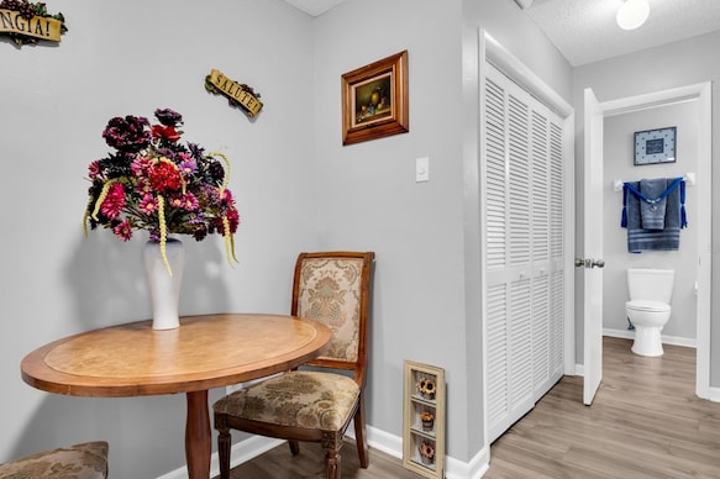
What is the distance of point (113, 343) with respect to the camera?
1.21 m

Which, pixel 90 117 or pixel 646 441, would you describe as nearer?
pixel 90 117

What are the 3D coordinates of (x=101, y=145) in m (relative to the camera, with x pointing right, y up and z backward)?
(-1.01, 0.37, -1.56)

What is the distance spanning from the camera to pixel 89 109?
1.53 metres

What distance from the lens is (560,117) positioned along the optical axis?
3.08 meters

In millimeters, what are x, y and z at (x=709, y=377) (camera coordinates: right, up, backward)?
(2349, -928, -2673)

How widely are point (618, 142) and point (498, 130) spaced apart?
3.17 m

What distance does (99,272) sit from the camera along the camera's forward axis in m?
1.53

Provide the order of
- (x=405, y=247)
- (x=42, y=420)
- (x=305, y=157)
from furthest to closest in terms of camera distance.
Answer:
(x=305, y=157), (x=405, y=247), (x=42, y=420)

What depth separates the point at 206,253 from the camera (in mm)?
1875

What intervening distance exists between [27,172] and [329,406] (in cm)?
135

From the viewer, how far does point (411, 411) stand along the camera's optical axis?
1.90 m

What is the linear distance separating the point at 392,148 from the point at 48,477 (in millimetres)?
1771

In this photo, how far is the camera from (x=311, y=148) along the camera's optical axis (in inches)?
94.3

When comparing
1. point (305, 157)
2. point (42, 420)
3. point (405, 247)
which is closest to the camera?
point (42, 420)

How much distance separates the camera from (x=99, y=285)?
5.01ft

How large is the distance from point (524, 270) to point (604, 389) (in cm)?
127

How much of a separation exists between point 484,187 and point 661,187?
3.39 metres

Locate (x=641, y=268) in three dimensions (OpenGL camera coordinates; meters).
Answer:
(3.06, -0.32, -4.35)

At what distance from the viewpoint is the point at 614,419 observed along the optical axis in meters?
2.39

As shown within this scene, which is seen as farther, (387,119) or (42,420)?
(387,119)

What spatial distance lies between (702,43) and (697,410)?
2.45 metres
